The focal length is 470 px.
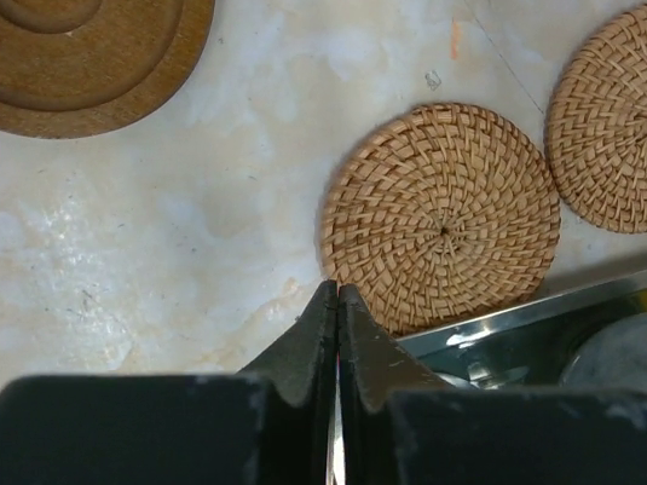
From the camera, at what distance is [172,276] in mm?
192

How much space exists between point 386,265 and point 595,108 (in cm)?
11.0

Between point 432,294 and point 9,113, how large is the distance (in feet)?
0.572

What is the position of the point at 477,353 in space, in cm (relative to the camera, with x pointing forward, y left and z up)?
(21.7, -7.1, -5.1)

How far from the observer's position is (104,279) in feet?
0.619

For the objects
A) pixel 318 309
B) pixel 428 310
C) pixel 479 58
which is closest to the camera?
pixel 318 309

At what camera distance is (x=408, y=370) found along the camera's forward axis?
8.2cm

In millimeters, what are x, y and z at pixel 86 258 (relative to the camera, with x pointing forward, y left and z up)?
(185, 92, -6)

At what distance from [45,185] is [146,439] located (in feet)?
0.568

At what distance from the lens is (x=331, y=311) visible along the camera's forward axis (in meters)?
0.119

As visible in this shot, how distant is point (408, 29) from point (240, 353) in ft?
0.490

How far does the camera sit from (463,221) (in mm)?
202

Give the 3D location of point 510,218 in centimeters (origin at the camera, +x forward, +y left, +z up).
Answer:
(20.4, -8.2, 1.1)

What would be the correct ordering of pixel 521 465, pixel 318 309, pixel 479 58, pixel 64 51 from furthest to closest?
pixel 479 58 → pixel 64 51 → pixel 318 309 → pixel 521 465

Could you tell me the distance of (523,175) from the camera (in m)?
0.199

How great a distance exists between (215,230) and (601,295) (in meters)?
0.176

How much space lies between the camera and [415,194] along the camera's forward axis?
0.633ft

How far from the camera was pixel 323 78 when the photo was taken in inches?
7.05

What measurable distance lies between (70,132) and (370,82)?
0.359ft

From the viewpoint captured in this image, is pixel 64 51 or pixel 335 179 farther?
pixel 335 179

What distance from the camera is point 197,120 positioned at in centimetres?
17.7

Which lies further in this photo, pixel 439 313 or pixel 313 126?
pixel 439 313

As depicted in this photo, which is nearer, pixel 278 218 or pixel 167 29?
pixel 167 29
